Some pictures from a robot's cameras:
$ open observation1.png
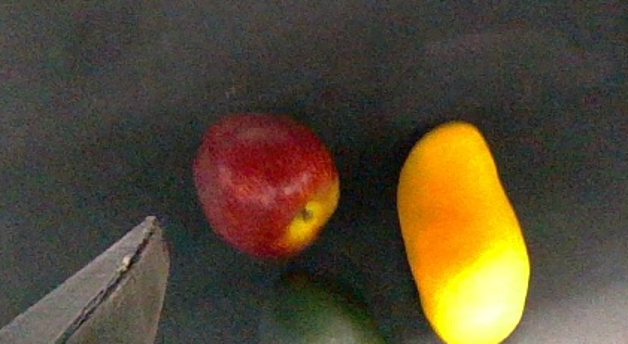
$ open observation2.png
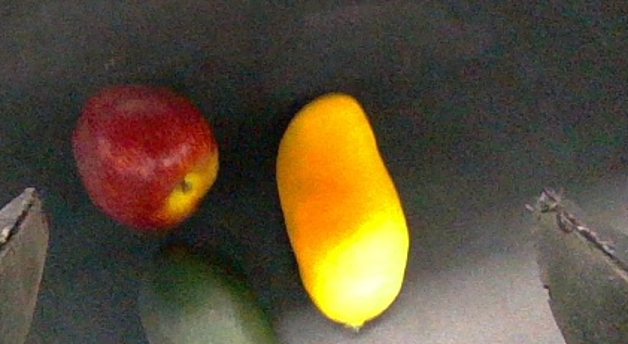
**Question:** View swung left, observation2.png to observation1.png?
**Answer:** yes

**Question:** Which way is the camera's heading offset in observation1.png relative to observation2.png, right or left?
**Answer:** left

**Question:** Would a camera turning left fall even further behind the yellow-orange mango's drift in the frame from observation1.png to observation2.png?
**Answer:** no

